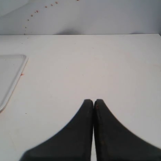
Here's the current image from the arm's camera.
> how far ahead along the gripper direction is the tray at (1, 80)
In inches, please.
Roughly 13 inches ahead of the tips.
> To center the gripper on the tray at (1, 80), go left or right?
Going by the photo, left.
